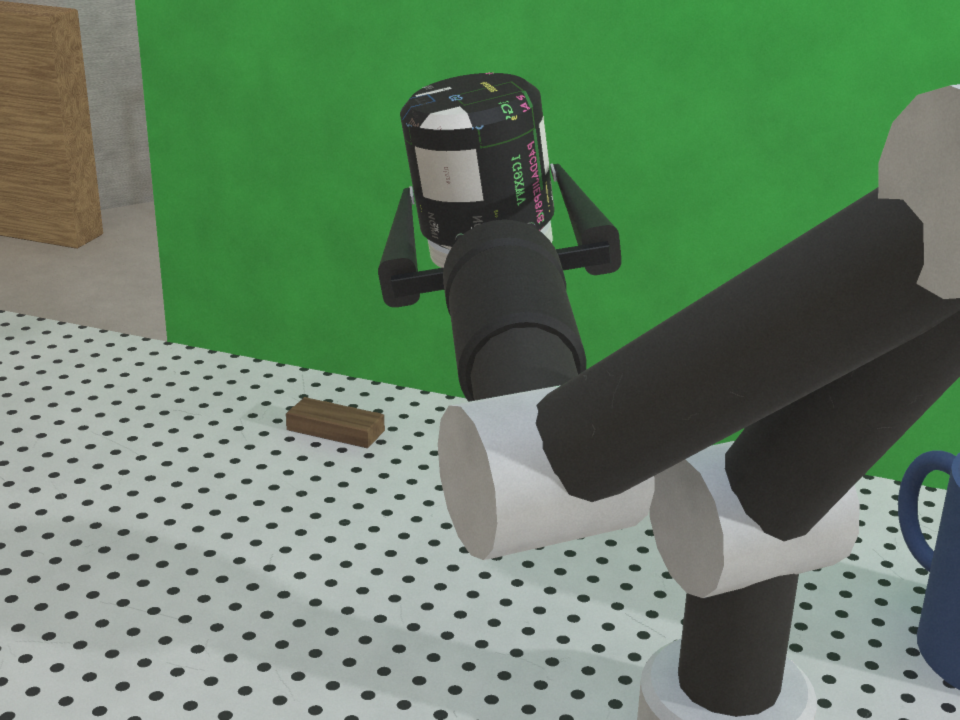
[request] What's the camera's distance to the surface at (722, 302)? A rough figure will do.
[reply] 41 centimetres
[request] Checking: how far is the surface at (558, 532) from the block at (335, 422)? A rough figure will do.
[reply] 36 centimetres
[request] How much distance separates the camera from the jar at (477, 156)? A rough figure will do.
[reply] 70 centimetres
[request] Along the viewing direction, how far away is the block at (335, 422)? A rough figure will do.
[reply] 81 centimetres
[request] What's the camera's distance to the surface at (950, 463)? A rough figure will do.
[reply] 64 centimetres
[request] The surface at (722, 302) to the jar at (477, 156), how far? A rough figure will do.
[reply] 31 centimetres
[request] Of the surface at (314, 433) and the surface at (418, 239), which has the smaller depth?
[reply] The surface at (314, 433)
